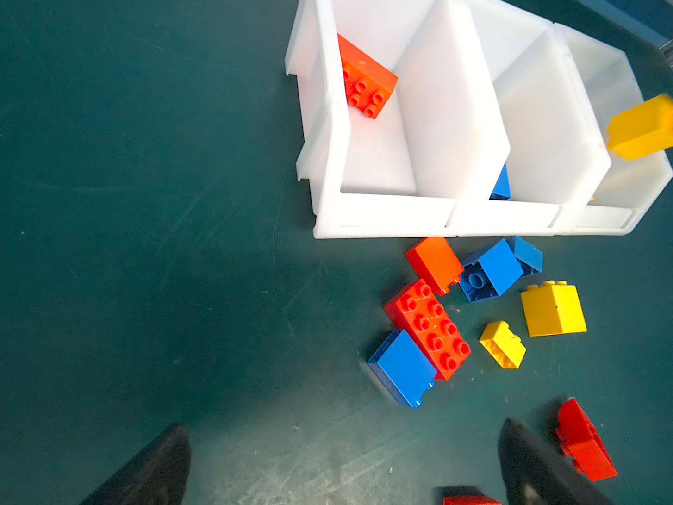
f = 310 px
Compare the blue lego at pixel (399, 363) and the yellow brick at pixel (550, 301): which one is closer to the gripper's fingertips?
1. the yellow brick
2. the blue lego
=> 2
If the gripper wants to line up with the red lego at pixel (414, 309), which way should it move laterally?
1. left
2. right
=> 2
